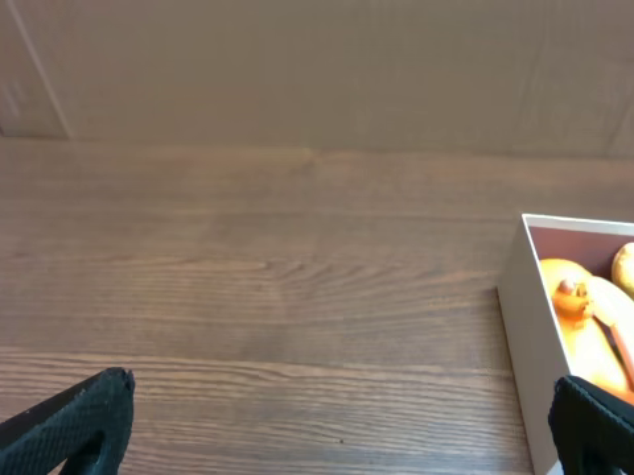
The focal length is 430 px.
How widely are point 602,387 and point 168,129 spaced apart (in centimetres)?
61.5

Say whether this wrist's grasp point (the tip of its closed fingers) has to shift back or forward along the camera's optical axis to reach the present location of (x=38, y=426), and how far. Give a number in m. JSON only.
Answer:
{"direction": "back", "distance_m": 0.025}

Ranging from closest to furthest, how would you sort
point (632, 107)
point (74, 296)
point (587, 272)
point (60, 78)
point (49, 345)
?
point (587, 272) < point (49, 345) < point (74, 296) < point (632, 107) < point (60, 78)

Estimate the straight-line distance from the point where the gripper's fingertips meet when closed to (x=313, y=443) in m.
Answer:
0.246

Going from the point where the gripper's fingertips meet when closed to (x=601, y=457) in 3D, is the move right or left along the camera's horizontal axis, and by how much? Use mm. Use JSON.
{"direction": "right", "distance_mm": 47}

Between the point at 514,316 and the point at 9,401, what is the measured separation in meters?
0.413

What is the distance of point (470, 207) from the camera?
52.5 cm

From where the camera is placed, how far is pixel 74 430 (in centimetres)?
7.8

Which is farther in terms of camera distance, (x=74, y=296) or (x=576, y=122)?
(x=576, y=122)

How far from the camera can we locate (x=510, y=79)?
556 millimetres

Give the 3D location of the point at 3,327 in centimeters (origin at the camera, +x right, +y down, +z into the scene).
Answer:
(-28.1, 8.2, 40.1)

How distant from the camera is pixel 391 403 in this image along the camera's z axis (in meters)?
0.333

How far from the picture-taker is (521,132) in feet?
1.984

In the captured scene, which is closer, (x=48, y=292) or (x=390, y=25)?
(x=48, y=292)

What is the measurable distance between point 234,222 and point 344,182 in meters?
0.156

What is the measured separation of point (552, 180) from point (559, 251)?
0.791 ft

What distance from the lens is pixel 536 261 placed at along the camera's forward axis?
316 millimetres

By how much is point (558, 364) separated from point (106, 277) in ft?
1.351

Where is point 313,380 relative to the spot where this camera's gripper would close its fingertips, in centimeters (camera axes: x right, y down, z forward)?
(-0.7, 8.3, 25.6)

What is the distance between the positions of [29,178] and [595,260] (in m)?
0.677

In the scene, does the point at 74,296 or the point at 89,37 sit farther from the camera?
the point at 89,37

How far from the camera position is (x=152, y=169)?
60.4cm

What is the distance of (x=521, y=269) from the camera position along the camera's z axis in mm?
353

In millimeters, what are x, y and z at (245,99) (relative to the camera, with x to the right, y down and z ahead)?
(-99, -193, 608)

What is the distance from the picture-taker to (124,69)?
0.598 m

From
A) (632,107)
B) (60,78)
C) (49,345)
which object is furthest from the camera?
(60,78)

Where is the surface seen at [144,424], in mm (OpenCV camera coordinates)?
(-128, 140, 327)
